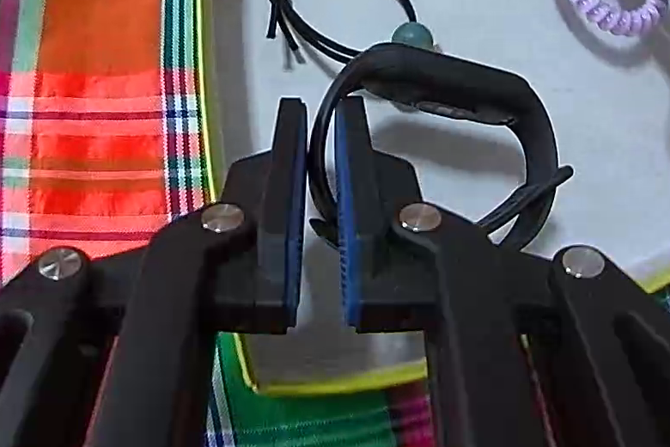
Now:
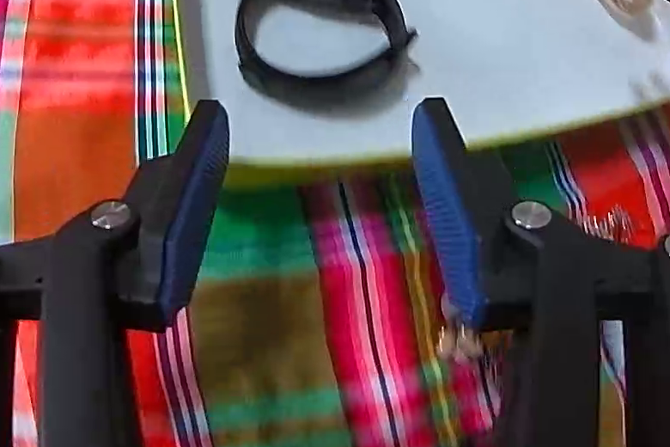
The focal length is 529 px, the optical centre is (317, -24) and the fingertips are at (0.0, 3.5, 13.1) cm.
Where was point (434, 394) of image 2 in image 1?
out of view
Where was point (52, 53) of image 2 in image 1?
[64, 205]
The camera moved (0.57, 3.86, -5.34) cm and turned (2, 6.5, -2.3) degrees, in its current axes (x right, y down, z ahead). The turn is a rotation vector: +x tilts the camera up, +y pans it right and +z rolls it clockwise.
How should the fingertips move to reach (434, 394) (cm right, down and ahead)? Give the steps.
Match in image 1: out of view, so can't triangulate
Estimated depth ≈ 13.2 cm
Right of the camera ≈ 3.9 cm
Down from the camera ≈ 13.9 cm
From the fingertips = (right, down, depth) - fingertips = (3.9, 13.9, 13.2) - (0.0, 3.5, 13.1) = (3.9, 10.4, 0.1) cm
Would closing now pinch that exact spot? no
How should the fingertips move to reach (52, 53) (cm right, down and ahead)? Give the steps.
Match in image 1: (64, 205)
Lens distortion: too large to triangulate
Estimated depth ≈ 16.8 cm
Right of the camera ≈ -9.3 cm
Down from the camera ≈ 2.7 cm
From the fingertips = (right, down, depth) - fingertips = (-9.3, 2.7, 16.8) - (0.0, 3.5, 13.1) = (-9.3, -0.8, 3.7) cm
Would closing now pinch that exact spot? no
